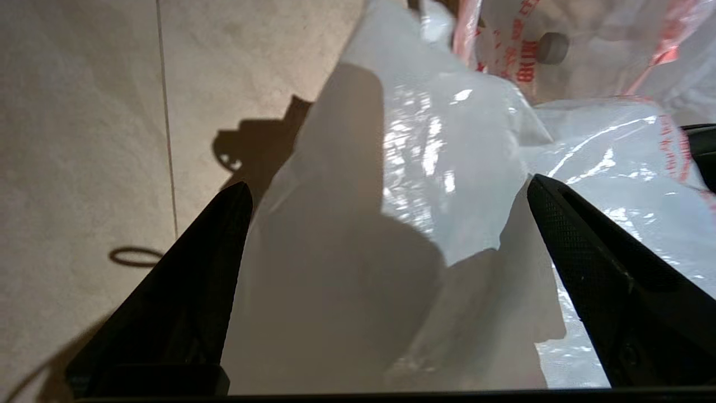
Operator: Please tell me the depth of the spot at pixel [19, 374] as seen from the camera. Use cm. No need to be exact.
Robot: 37
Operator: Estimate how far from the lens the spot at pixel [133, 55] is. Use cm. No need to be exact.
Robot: 35
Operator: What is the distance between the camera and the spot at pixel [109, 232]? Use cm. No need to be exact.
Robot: 37
